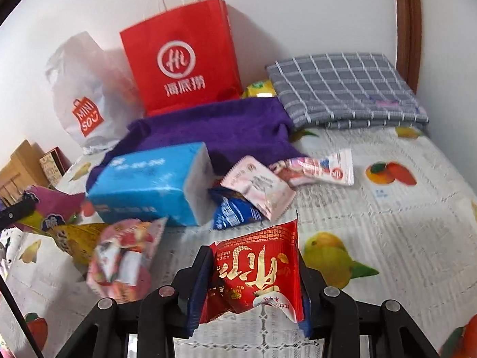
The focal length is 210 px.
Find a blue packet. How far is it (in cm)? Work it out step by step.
Position in the image: (234, 211)
Endpoints: (231, 190), (238, 225)
Size in pixels = sqrt((238 - 231)^2 + (225 - 190)^2) = 36 px
Physical size ≈ 3.9 cm
Distance = focal length * physical size / size in pixels = 210 * 3.9 / 36 = 22.8 cm
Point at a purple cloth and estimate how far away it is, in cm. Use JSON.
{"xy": [236, 129], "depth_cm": 37.5}
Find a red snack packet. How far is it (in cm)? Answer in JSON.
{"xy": [255, 271], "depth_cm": 9.0}
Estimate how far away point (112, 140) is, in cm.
45.2
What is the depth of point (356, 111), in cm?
31.9
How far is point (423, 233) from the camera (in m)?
0.17
